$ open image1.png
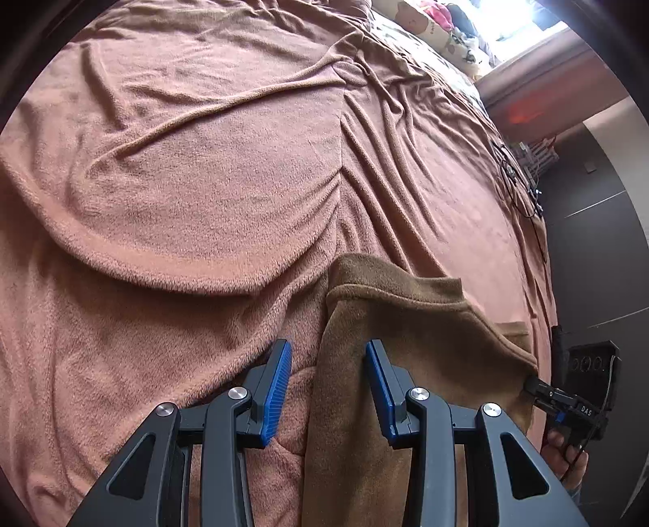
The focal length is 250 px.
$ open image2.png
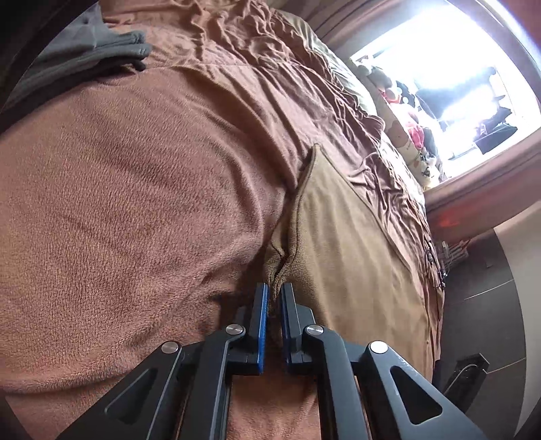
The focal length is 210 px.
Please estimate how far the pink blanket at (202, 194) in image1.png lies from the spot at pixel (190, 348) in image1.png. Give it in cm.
Approximately 8.3 cm.

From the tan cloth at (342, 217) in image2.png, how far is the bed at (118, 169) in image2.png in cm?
Approximately 27.5 cm.

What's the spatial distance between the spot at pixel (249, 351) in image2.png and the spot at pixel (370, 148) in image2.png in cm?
Approximately 65.8 cm.

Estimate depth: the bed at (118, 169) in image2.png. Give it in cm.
Approximately 12.3 cm.

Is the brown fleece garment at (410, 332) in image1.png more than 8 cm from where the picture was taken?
Yes.

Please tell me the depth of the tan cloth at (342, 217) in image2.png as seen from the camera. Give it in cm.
Approximately 28.6 cm.

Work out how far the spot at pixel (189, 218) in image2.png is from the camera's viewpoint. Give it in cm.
Approximately 15.2 cm.

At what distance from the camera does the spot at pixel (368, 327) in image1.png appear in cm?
Approximately 12.8 cm.

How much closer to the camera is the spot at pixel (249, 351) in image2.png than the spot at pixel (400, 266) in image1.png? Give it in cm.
11.0 cm.

